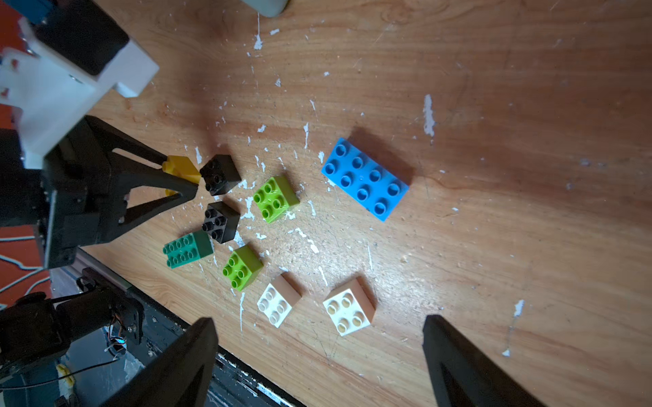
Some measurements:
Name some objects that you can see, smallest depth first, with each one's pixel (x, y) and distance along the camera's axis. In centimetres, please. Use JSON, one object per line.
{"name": "blue toy brick", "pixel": [372, 186], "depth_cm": 17.3}
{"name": "white toy brick", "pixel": [348, 306], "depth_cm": 19.2}
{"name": "lime green toy brick", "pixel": [276, 195], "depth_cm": 21.4}
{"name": "white toy brick", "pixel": [278, 298], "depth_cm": 22.7}
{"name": "black toy brick", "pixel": [220, 174], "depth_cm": 24.4}
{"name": "lime green toy brick", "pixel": [243, 266], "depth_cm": 24.5}
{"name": "black toy brick", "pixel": [221, 221], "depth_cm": 24.6}
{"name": "lime green toy brick", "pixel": [192, 247], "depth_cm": 28.0}

